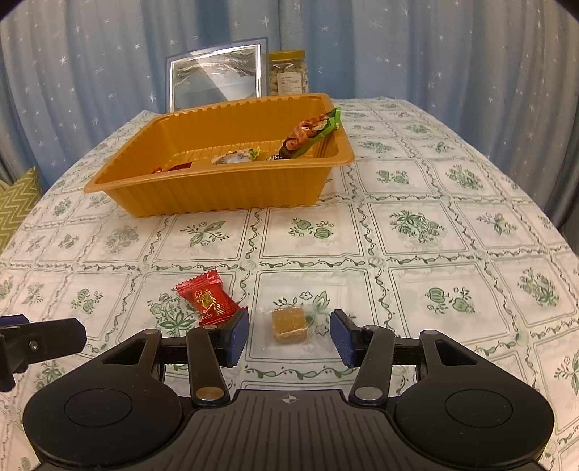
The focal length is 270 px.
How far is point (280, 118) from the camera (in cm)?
35.5
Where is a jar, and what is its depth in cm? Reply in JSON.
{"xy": [288, 69], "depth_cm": 45.6}
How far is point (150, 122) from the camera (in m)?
0.343
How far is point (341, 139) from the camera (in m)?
0.228
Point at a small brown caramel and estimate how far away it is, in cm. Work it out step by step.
Position in the image: (290, 328)
Edges: (287, 307), (291, 343)
Size in pixels = sqrt((291 - 287)^2 + (343 - 307)^2) = 36 px
Physical size ≈ 2.3 cm
Distance = focal length * physical size / size in pixels = 270 * 2.3 / 36 = 17.2 cm
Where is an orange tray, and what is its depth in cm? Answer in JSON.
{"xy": [198, 134], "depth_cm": 37.0}
